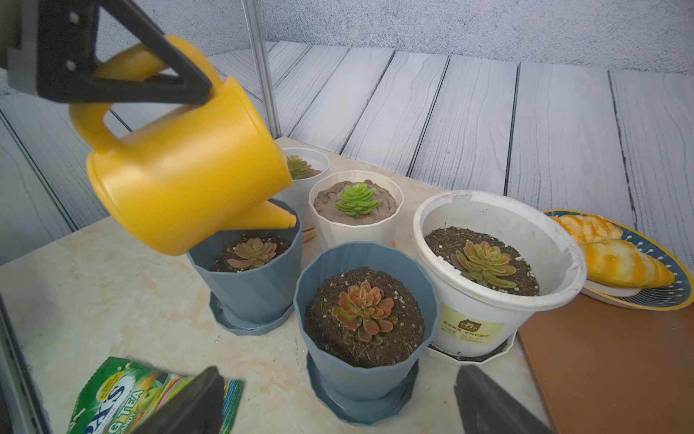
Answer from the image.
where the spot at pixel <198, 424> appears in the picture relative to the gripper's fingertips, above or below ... below
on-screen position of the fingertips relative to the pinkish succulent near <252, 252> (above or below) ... below
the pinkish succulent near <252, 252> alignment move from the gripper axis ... left 12 centimeters, down 8 centimeters
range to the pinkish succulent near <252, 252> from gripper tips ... 26 centimeters
